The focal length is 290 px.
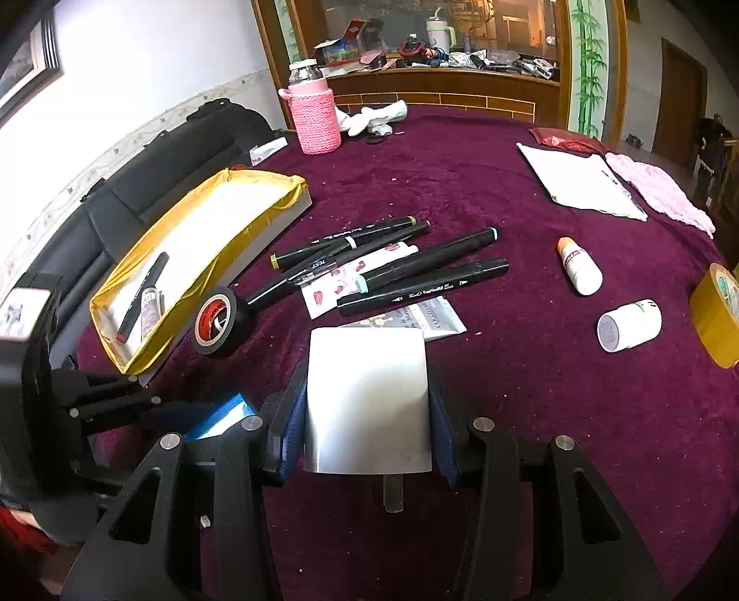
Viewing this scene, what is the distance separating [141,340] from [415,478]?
11.37 inches

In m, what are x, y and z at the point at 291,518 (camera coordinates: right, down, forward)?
(-0.045, 0.130, 0.130)

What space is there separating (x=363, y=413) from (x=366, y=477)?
0.081 metres

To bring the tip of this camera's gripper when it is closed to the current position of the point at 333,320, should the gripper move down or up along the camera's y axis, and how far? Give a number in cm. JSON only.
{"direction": "up", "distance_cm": 2.2}

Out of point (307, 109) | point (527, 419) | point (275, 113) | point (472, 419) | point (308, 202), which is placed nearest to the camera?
point (472, 419)

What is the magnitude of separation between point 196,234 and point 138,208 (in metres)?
0.903

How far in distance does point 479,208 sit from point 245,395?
29.7cm

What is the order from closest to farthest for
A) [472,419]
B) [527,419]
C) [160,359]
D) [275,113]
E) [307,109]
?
[472,419] → [527,419] → [160,359] → [307,109] → [275,113]

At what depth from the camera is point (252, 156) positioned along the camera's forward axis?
1021 mm

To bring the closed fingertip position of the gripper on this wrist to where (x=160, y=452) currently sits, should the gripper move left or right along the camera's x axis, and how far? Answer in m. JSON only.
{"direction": "left", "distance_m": 0.059}

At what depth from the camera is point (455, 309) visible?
0.210 meters

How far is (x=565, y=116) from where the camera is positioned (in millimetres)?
747

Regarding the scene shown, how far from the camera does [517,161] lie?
14.36 inches

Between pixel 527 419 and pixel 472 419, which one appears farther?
pixel 527 419

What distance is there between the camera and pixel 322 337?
108mm

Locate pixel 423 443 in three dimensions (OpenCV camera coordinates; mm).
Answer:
(20, 50, 90)

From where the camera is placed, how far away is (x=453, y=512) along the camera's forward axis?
12.1 cm

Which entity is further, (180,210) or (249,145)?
(249,145)

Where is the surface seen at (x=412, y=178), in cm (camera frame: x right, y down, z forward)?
(6.2, -16.5, 35.5)

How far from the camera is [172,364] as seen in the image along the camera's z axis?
0.707ft

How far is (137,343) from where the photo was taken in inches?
9.50

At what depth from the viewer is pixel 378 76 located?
3.215 feet

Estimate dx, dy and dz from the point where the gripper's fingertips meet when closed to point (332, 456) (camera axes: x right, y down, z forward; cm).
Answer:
(-1.3, 1.7, -4.1)

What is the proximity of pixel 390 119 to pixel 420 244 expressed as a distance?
1.303 ft

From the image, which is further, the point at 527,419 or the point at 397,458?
the point at 527,419

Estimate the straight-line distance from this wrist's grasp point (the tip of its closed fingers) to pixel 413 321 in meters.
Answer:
0.078

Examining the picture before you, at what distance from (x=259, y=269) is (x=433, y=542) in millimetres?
280
